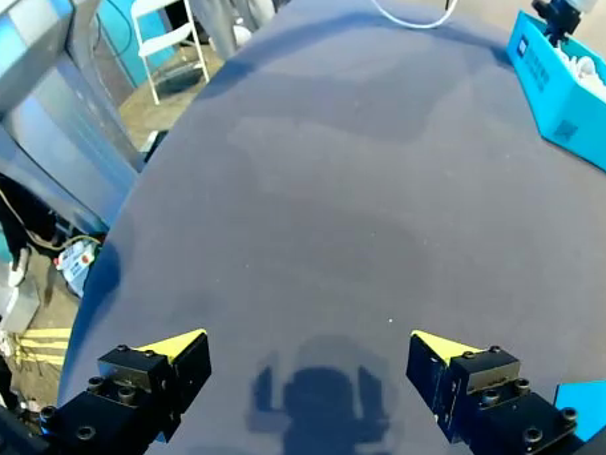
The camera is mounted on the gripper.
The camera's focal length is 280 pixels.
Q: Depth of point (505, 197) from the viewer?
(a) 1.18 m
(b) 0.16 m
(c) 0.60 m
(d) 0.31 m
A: (d) 0.31 m
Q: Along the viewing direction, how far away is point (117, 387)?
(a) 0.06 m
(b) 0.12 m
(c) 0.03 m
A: (a) 0.06 m
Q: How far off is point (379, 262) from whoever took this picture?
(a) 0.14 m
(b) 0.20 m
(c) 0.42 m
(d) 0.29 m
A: (d) 0.29 m
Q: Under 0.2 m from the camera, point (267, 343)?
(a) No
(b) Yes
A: (a) No
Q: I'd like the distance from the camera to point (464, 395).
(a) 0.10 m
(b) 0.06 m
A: (b) 0.06 m
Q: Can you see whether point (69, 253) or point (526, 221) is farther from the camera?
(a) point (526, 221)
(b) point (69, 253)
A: (b) point (69, 253)
